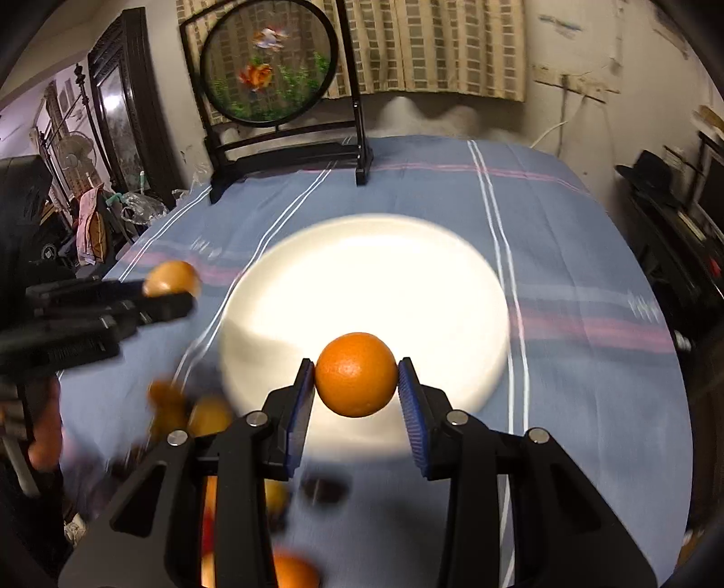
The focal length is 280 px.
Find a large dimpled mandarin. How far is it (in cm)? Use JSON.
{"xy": [355, 374], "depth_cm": 10.9}
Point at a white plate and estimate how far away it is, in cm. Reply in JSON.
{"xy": [403, 280], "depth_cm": 28.0}
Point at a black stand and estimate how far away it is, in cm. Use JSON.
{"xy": [227, 172], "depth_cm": 55.6}
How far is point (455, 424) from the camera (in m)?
0.071
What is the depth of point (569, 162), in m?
0.804
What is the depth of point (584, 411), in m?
0.154
